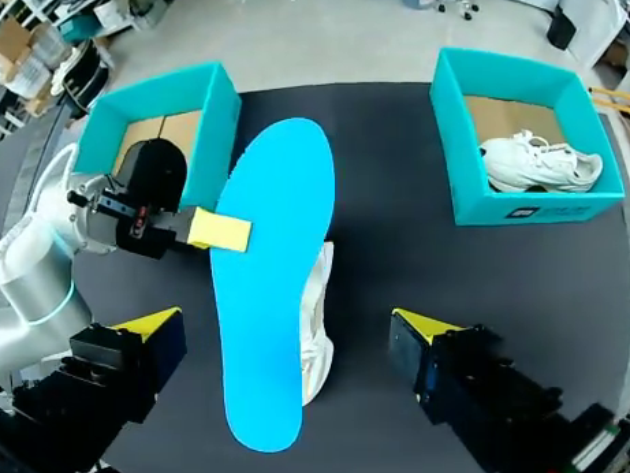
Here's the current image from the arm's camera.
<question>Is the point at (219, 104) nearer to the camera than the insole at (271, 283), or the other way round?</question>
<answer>the insole at (271, 283)</answer>
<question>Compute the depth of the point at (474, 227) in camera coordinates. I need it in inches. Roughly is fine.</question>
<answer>About 18 in.</answer>
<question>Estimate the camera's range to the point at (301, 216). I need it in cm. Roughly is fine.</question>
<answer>19 cm, roughly.</answer>
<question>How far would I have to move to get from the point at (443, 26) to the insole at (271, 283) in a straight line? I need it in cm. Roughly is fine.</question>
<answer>Around 229 cm.</answer>
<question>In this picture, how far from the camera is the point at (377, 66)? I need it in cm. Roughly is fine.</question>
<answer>Looks like 153 cm.</answer>
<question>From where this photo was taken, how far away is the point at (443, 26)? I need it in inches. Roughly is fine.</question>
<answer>61 in.</answer>
